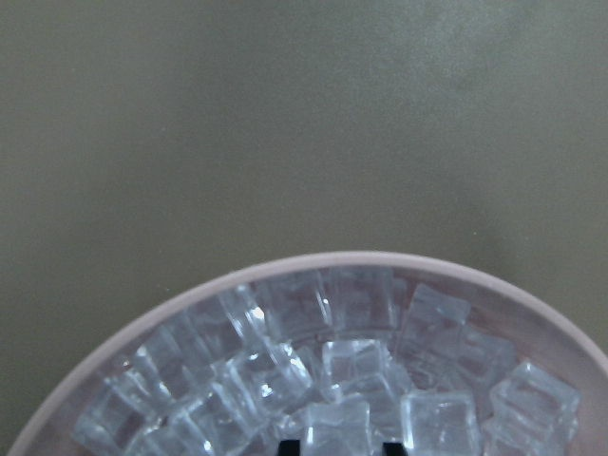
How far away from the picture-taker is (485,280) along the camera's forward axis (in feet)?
0.722

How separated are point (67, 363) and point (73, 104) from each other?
11.9cm

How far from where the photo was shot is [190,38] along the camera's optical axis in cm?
19.6

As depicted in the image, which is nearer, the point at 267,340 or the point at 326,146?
the point at 267,340

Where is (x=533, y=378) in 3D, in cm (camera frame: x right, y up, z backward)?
(8.0, -5.3, -15.3)

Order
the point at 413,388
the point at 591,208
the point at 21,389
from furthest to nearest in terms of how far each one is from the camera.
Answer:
the point at 591,208, the point at 21,389, the point at 413,388

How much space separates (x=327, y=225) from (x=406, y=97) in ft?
0.235

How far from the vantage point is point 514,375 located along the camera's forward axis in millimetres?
156

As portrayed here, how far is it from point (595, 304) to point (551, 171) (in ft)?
0.247

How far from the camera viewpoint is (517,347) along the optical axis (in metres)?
0.156

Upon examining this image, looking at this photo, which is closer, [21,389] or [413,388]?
[413,388]

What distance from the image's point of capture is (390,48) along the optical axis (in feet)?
0.676

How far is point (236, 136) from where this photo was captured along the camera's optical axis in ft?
0.665

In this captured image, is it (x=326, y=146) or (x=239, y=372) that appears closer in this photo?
(x=239, y=372)

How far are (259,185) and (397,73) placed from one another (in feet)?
0.275

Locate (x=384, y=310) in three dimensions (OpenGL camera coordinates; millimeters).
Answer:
(28, -30, -157)

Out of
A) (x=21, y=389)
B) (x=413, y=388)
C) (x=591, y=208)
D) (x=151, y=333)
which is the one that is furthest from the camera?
(x=591, y=208)

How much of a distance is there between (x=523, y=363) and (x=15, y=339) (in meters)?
0.215

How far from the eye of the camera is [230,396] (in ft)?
0.484

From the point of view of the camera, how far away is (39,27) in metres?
0.189

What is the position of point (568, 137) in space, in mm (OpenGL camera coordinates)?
(132, 45, -220)

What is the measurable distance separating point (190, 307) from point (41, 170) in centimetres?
11.1

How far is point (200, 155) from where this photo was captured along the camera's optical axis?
202 mm
